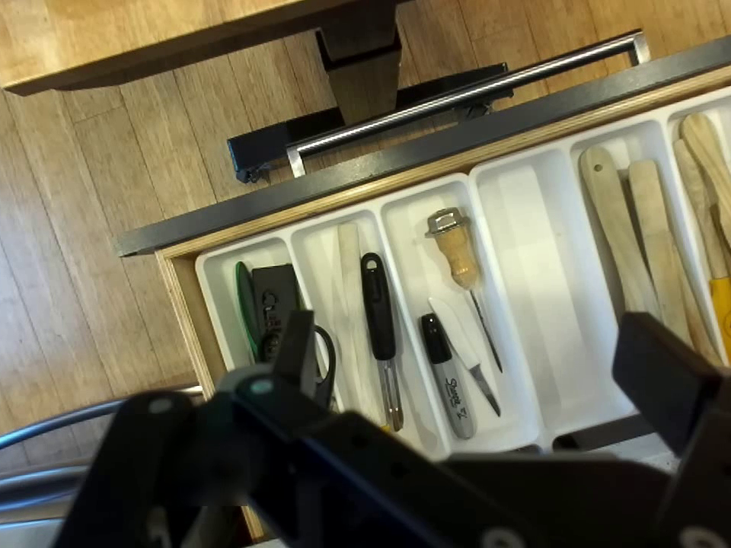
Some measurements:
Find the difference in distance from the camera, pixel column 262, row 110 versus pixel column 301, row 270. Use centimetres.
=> About 71.1 cm
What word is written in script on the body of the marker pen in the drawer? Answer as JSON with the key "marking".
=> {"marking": "Sharpie"}
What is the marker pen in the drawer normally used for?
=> Writing or marking things
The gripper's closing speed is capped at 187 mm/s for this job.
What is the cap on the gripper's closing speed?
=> 187 mm/s
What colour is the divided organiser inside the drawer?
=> White
